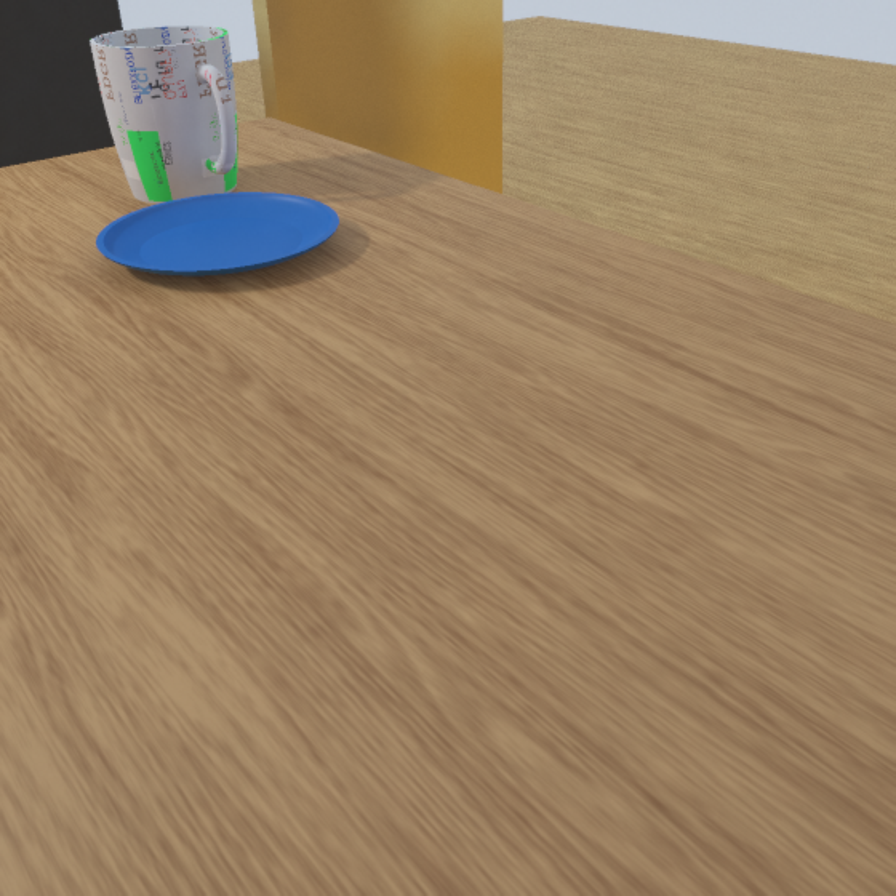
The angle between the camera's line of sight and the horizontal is 31 deg.
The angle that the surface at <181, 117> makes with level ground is 87 deg.
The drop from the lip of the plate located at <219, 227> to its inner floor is 10 millimeters.
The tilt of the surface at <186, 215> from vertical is 69 deg.
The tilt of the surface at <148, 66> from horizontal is 90 deg.
